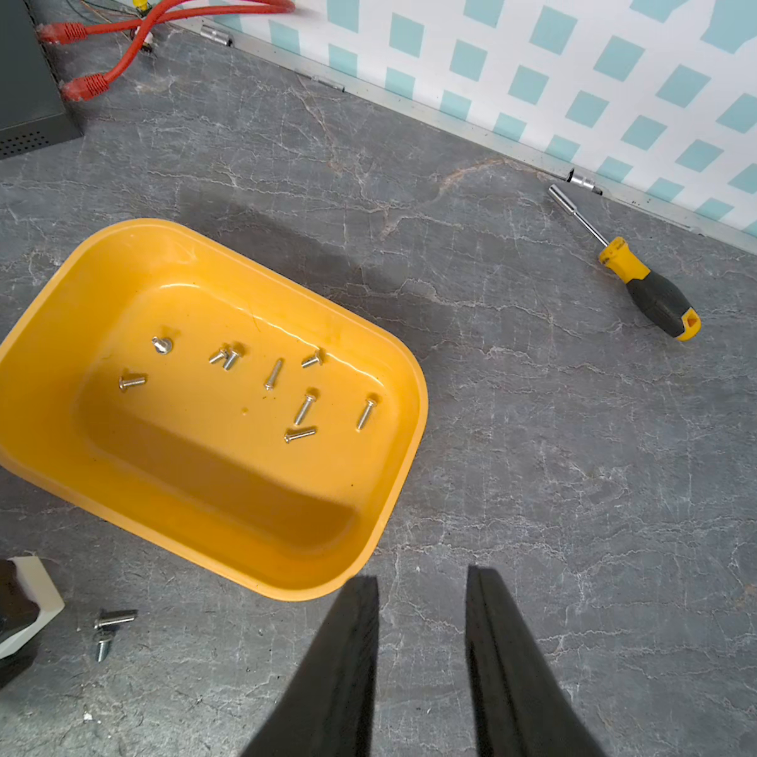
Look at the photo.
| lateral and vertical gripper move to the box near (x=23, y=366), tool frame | 25.1cm left, then 3.0cm down |
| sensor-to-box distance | 26.3cm |
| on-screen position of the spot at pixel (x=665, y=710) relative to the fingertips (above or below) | below |
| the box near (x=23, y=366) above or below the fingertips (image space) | above |
